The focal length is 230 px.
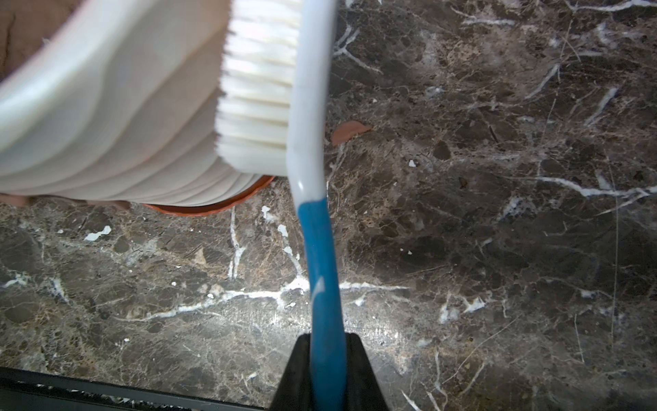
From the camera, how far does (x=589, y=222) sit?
20.8 centimetres

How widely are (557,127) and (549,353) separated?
0.628 ft

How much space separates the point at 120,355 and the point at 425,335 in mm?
301

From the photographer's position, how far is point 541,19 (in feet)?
0.718

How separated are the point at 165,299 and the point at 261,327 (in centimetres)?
10.1

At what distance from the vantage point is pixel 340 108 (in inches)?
8.98

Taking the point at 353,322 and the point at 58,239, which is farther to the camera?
the point at 58,239

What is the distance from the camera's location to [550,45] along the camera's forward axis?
0.713ft

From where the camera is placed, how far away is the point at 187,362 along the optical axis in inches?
8.93

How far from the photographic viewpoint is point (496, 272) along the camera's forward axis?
0.212 metres

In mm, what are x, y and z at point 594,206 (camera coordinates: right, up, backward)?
(245, 4, -209)

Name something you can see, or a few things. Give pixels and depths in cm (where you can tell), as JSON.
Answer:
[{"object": "bristles", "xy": [256, 88]}, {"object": "dried mud flake", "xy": [350, 129], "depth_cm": 22.6}]

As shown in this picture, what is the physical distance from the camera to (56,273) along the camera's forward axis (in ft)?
0.787

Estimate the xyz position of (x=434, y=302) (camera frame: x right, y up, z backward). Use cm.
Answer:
(10.2, -8.0, -21.4)

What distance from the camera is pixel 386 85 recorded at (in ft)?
0.743

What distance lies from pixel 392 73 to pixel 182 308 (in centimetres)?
30.0

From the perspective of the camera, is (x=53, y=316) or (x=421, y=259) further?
(x=53, y=316)
